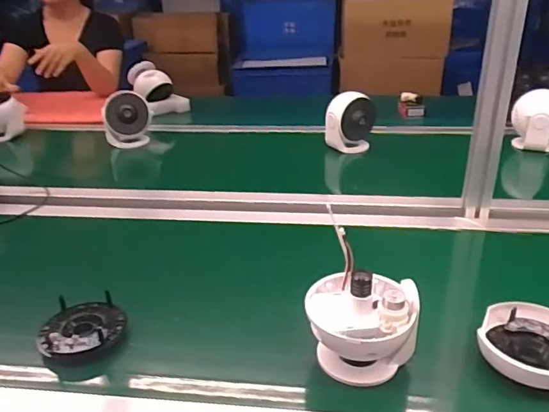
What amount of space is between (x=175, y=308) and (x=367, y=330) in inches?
10.76

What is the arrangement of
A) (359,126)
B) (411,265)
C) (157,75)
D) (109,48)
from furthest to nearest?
(109,48) → (157,75) → (359,126) → (411,265)

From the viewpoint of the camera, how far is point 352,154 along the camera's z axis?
50.00 inches

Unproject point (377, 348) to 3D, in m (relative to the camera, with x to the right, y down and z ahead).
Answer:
(0.105, 0.146, 0.511)

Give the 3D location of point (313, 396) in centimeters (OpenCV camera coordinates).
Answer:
(4.9, 23.5, 61.3)

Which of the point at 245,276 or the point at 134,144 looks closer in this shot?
the point at 245,276

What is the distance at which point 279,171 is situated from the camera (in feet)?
5.605

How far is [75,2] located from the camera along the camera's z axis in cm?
208.8

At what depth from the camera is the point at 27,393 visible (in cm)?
57.8

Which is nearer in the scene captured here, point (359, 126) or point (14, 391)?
point (14, 391)

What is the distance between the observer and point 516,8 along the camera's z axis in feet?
2.426

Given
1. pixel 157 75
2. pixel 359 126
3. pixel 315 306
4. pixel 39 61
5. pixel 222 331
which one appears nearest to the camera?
pixel 315 306

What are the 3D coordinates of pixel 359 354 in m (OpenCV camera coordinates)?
(0.088, 0.153, 0.514)

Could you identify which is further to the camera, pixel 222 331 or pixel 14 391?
pixel 222 331

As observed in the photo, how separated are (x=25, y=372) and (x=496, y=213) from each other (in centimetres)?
76.4

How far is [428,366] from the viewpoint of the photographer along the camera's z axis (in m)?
1.079

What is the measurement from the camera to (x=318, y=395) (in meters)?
0.611

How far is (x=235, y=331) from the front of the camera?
0.714 meters

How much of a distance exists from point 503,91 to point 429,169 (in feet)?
1.922

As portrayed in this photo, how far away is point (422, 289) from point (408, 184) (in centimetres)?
40.9

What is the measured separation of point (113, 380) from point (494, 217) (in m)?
0.673

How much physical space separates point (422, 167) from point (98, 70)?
128.0 centimetres

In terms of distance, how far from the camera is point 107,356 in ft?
1.954
